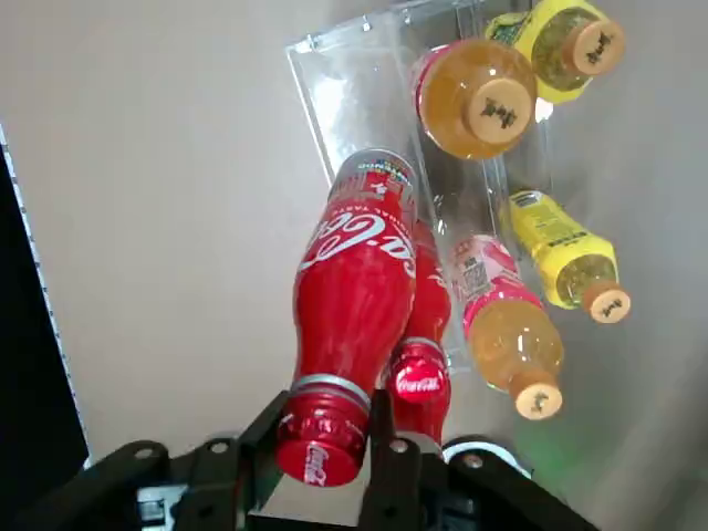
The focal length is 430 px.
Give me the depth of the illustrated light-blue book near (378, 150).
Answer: Not visible.
Measured from the camera, is the spot at pixel (682, 180) farther than the red cola bottle near (354, 277)? Write 1 for yes and 0 for no.
Answer: 1
